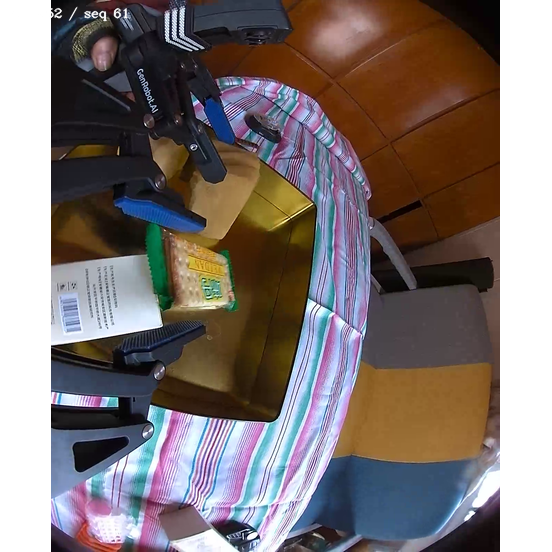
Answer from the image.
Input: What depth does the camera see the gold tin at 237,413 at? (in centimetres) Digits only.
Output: 16.2
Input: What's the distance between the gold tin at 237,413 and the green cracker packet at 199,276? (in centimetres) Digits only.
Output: 12.6
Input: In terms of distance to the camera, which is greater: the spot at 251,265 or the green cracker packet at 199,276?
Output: spot at 251,265
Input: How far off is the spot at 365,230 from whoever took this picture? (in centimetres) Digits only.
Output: 50.0
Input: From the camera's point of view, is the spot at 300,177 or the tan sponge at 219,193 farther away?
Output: spot at 300,177
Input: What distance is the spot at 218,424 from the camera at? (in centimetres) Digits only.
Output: 18.0
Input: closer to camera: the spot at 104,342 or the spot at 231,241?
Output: spot at 104,342
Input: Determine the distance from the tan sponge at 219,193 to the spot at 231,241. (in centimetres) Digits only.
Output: 8.4
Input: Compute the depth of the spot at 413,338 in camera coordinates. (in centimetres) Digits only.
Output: 67.5
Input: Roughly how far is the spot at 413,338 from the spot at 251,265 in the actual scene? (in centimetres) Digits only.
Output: 81.7
